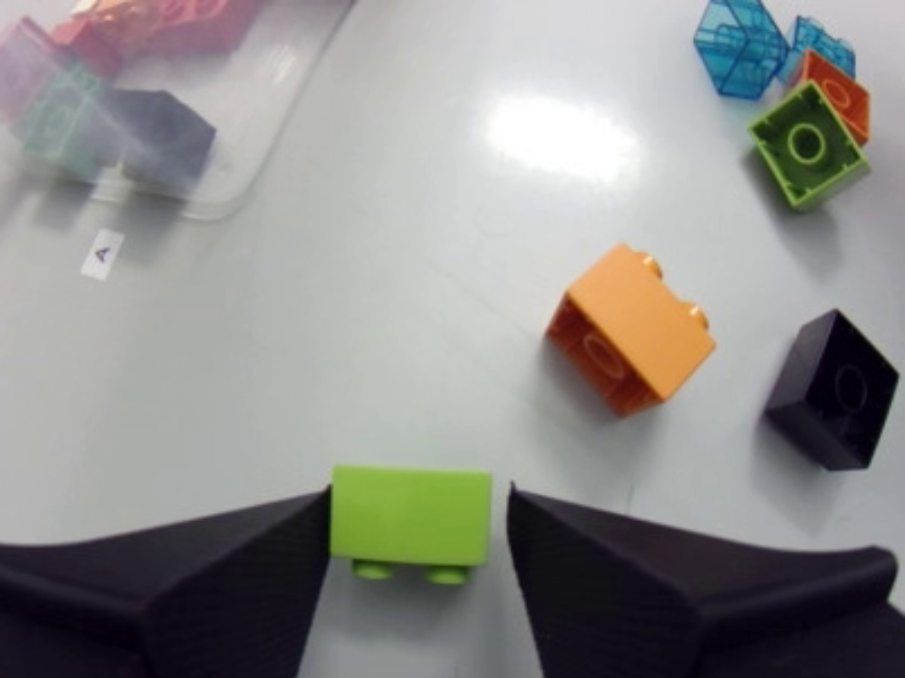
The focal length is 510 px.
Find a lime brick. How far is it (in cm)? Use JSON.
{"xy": [408, 510], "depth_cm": 9.1}
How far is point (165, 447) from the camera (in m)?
0.136
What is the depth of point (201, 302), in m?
0.144
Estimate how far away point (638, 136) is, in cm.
14.3
